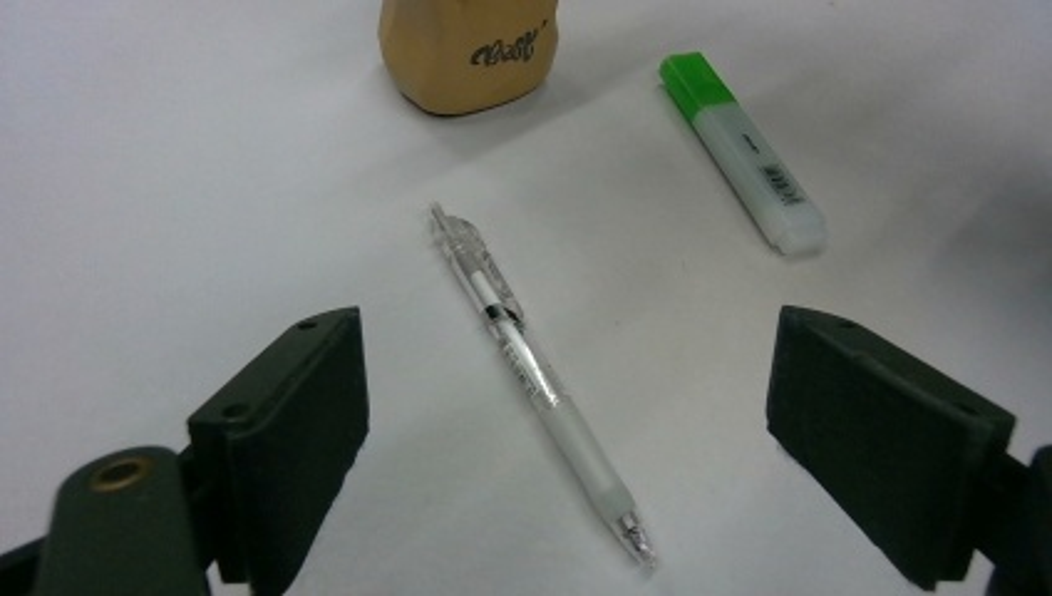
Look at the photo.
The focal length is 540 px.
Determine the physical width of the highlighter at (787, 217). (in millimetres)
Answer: Approximately 23 millimetres.
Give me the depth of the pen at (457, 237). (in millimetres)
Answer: Approximately 207 millimetres.
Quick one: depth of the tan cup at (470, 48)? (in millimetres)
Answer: Approximately 221 millimetres.
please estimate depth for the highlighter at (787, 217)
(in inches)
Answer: Approximately 8.7 inches.
